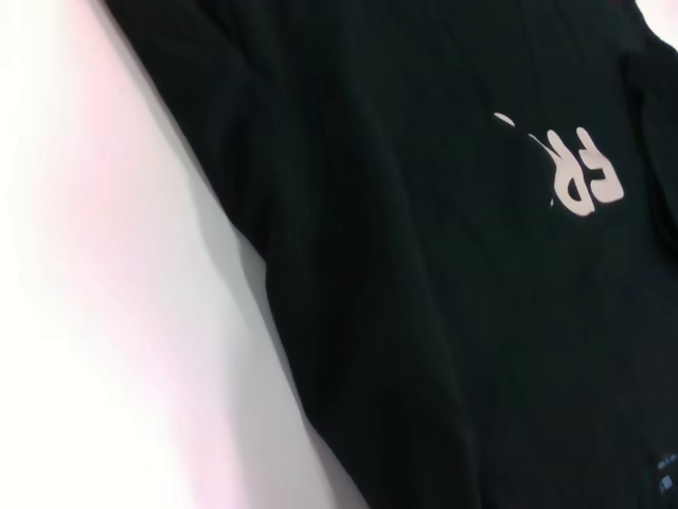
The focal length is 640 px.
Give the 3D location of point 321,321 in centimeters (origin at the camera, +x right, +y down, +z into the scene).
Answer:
(-0.3, 2.0, 20.3)

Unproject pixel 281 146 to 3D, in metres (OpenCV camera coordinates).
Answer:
(-0.017, -0.038, 0.221)

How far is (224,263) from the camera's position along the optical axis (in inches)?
8.13

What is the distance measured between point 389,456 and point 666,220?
282mm

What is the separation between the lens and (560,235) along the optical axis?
315mm

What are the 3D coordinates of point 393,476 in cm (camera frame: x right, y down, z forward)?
(1.9, 6.6, 19.5)

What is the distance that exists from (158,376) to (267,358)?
0.117 ft

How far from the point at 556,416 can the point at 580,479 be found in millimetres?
25

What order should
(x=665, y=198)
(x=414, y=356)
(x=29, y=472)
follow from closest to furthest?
1. (x=29, y=472)
2. (x=414, y=356)
3. (x=665, y=198)

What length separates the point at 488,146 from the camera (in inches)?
12.24

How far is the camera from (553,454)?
0.824 ft

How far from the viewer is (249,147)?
0.218 m

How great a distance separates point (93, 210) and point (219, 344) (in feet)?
0.175

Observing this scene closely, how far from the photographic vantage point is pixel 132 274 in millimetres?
188

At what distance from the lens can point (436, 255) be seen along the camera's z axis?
25.5 cm

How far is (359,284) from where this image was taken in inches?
8.01

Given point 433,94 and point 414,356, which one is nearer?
point 414,356

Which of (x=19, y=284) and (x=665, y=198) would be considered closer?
(x=19, y=284)

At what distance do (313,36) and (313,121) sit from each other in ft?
0.143

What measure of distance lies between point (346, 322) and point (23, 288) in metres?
0.091

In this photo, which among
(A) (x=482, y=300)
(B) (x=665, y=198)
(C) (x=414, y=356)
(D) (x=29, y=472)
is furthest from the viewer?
(B) (x=665, y=198)

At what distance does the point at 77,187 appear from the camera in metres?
0.189

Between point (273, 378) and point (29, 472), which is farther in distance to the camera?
point (273, 378)
